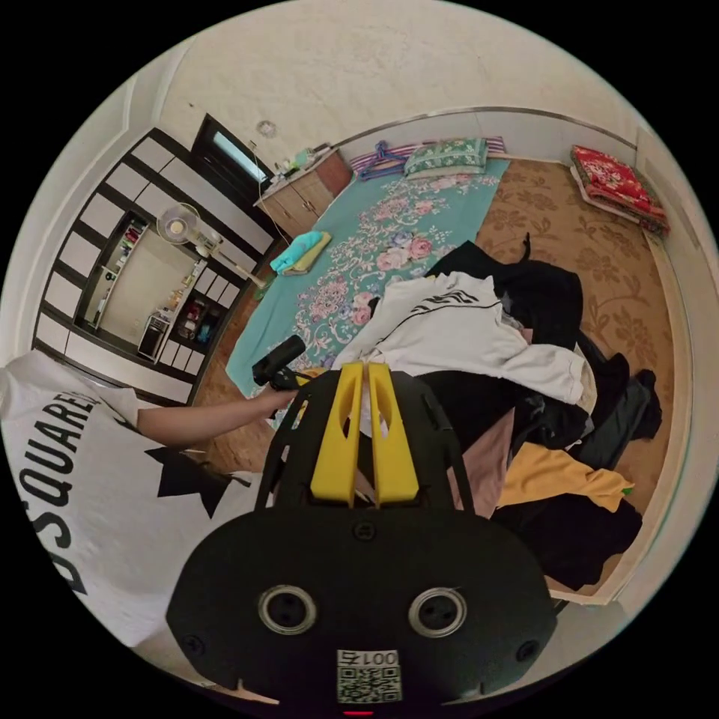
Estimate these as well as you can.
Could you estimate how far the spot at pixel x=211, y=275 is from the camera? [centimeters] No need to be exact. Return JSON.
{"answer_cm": 272}
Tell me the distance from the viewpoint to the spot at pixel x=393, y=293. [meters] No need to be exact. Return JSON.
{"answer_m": 0.83}
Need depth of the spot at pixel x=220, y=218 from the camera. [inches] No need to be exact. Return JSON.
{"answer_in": 96}
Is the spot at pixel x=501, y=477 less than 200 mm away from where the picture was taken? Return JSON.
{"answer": false}
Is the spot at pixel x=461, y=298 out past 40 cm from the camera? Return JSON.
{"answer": true}
